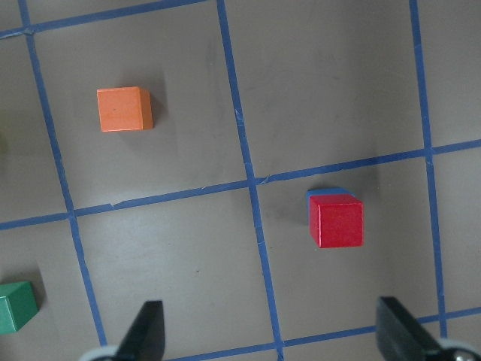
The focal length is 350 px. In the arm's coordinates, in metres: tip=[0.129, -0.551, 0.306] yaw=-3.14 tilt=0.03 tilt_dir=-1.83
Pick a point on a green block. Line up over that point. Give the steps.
Green block: pixel (19, 308)
Going straight down, the gripper lands at: (250, 203)
Gap right in the image ≈ -0.304 m
Gap up in the image ≈ -0.128 m
Image right, in the arm's axes = (cos(yaw), sin(yaw)) = (cos(-3.14), sin(-3.14)) = (-1.000, -0.002)
Image up, in the arm's axes = (-sin(yaw), cos(yaw)) = (0.002, -1.000)
Move = gap right × image right + gap up × image up = -0.304 × (-1.000, -0.002) + (-0.128) × (0.002, -1.000) = (0.304, 0.129) m
New position = tip + move = (0.129, -0.551) + (0.304, 0.129) = (0.433, -0.422) m
Length of the move = √(0.304² + 0.129²) = 0.330 m
Already lined up (within 0.02 m)? 0.330 ≥ 0.02, so no
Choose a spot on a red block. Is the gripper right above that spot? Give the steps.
Red block: pixel (336, 216)
Going straight down, the gripper lands at: (250, 203)
Gap right in the image ≈ 0.091 m
Gap up in the image ≈ -0.001 m
Image right, in the arm's axes = (cos(yaw), sin(yaw)) = (cos(-3.14), sin(-3.14)) = (-1.000, -0.002)
Image up, in the arm's axes = (-sin(yaw), cos(yaw)) = (0.002, -1.000)
Move = gap right × image right + gap up × image up = 0.091 × (-1.000, -0.002) + (-0.001) × (0.002, -1.000) = (-0.091, 0.001) m
New position = tip + move = (0.129, -0.551) + (-0.091, 0.001) = (0.038, -0.550) m
Length of the move = √((-0.091)² + 0.001²) = 0.091 m
Lined up (within 0.02 m)? 0.091 ≥ 0.02, so no
